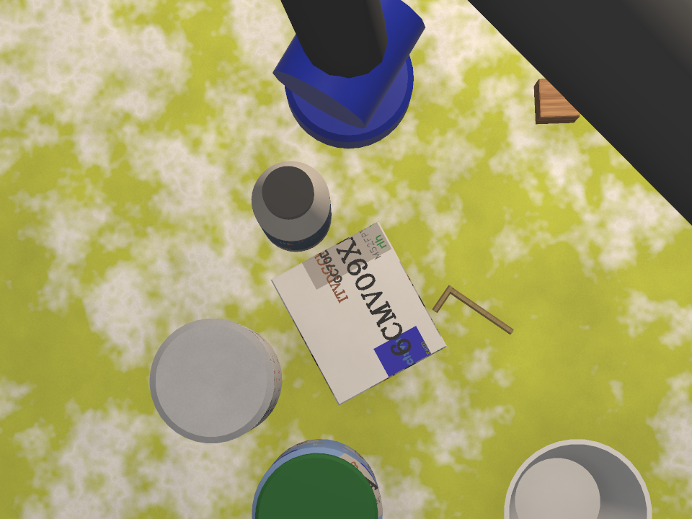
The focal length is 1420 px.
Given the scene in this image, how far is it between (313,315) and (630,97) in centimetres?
50.7

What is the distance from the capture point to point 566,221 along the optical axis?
0.958 metres

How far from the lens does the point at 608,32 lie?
42.5cm

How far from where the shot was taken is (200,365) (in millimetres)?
840

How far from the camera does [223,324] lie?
84.4 centimetres

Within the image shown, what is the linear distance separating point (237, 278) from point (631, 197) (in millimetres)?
270

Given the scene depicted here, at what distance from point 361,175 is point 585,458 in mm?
238

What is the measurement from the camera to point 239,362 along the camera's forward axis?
841 mm

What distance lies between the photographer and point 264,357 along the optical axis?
0.842 metres

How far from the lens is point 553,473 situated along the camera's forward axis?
0.940 meters

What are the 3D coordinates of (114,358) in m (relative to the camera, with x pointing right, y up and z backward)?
(-0.154, -0.066, -0.951)

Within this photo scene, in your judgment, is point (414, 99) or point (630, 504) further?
point (414, 99)

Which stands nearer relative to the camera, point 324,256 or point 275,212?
point 275,212

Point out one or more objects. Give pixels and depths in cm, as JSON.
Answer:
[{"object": "bottle", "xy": [292, 205], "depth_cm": 82.4}, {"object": "block", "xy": [552, 105], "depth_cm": 93.7}]

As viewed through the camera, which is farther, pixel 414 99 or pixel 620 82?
pixel 414 99

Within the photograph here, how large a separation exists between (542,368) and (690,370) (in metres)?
0.099

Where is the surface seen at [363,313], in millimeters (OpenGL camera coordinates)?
(11, -35, -922)

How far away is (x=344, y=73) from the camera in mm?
811
